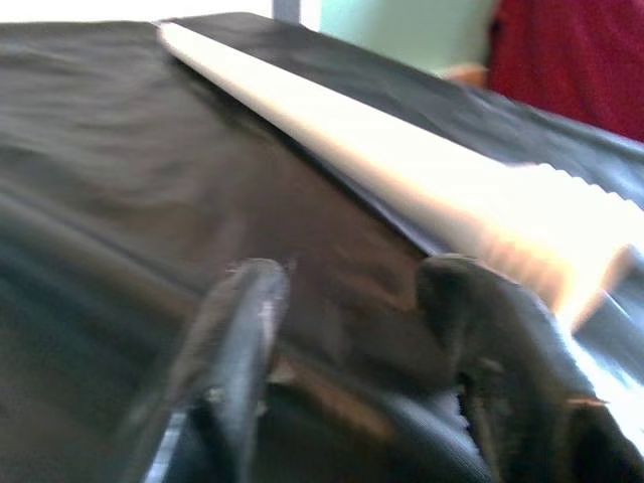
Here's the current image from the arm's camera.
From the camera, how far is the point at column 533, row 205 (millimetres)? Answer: Roughly 93 mm from the viewpoint.
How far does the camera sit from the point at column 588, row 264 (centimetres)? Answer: Depth: 8.2 cm.
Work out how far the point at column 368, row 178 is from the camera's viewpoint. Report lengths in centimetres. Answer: It's roughly 13.2 cm from the lens.
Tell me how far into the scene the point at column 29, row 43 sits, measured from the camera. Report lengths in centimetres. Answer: It's 32.9 cm away.
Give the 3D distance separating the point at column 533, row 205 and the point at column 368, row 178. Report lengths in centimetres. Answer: Looks like 5.3 cm.
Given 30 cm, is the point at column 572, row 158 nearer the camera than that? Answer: yep
